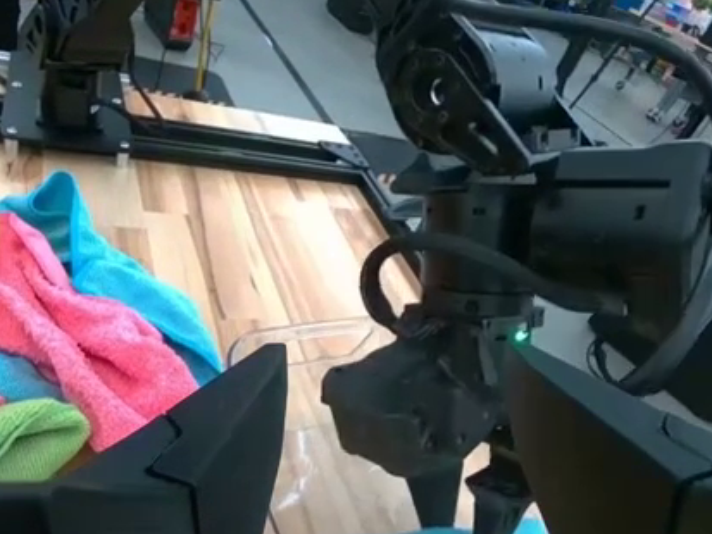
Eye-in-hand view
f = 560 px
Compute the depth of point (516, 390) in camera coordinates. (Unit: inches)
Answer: around 4 inches
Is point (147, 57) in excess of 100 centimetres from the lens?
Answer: yes
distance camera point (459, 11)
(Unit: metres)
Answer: around 0.26 metres
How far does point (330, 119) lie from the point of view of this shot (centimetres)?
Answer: around 312 centimetres
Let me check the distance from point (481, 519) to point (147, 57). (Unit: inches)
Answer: around 121 inches
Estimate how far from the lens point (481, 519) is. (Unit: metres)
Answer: around 0.28 metres
